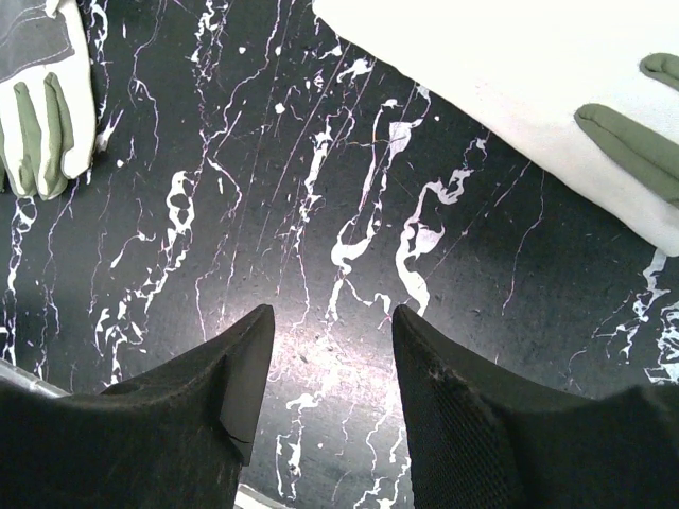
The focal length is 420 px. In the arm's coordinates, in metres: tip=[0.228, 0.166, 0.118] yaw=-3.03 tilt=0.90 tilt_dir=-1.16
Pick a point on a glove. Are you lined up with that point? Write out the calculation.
Glove: at (48, 119)
Where the gripper would land if lowered vertically: (396, 289)
Error right in the picture: about -0.263 m
Error up in the picture: about 0.121 m
Picture right, in the arm's axes = (cos(yaw), sin(yaw)) = (cos(-3.03), sin(-3.03)) = (-0.994, -0.111)
Picture up, in the arm's axes = (-sin(yaw), cos(yaw)) = (0.111, -0.994)
Move = error right * picture right + error up * picture up = -0.263 * (-0.994, -0.111) + 0.121 * (0.111, -0.994) = (0.275, -0.091) m
Target = tip + move = (0.228, 0.166) + (0.275, -0.091) = (0.503, 0.075) m
Distance to move = sqrt(0.275^2 + (-0.091)^2) = 0.290 m
Lined up (within 0.02 m)? 0.290 >= 0.02, so no
